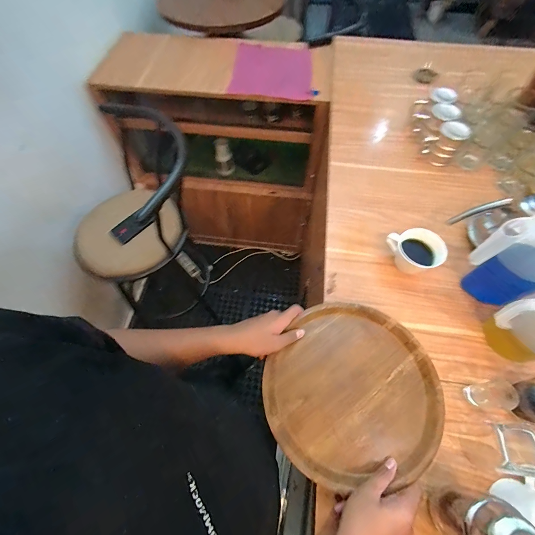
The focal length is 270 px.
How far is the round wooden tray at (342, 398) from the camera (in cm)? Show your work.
Edge pixels: (342, 302), (342, 494)
Actual size ~ 33.4 cm
Size in pixels = 494 - 302 = 192 px
Distance = focal length * actual size / size in pixels = 270 * 33.4 / 192 = 47.0 cm
